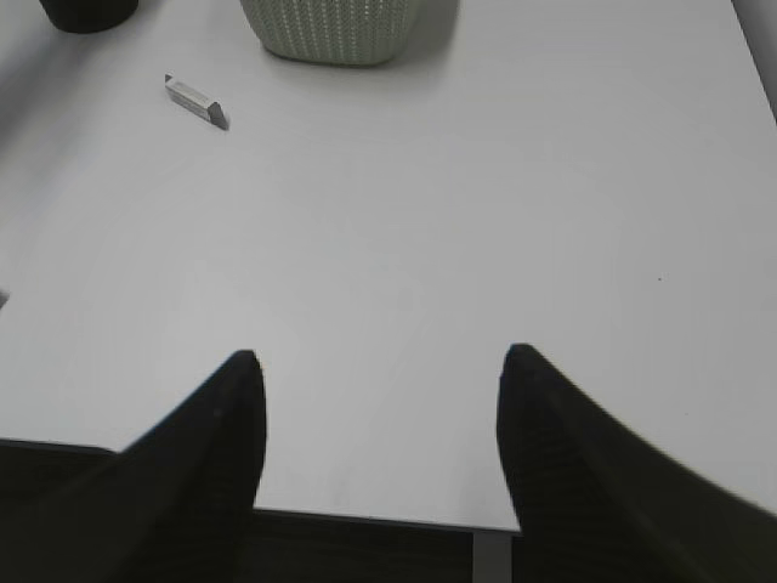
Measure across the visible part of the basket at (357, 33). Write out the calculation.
True size ~ 11.9 cm
Edges: (255, 32), (409, 32)
Size in the image = 409 - 255 = 154 px
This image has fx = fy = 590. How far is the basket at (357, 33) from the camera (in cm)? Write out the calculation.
Depth = focal length * true size / size in the image = 590 * 11.9 / 154 = 45.6 cm
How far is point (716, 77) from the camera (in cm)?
47.6
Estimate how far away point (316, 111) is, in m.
0.455
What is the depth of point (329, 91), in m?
0.466
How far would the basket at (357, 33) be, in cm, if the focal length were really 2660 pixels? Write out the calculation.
Depth = focal length * true size / size in the image = 2660 * 11.9 / 154 = 205.5 cm
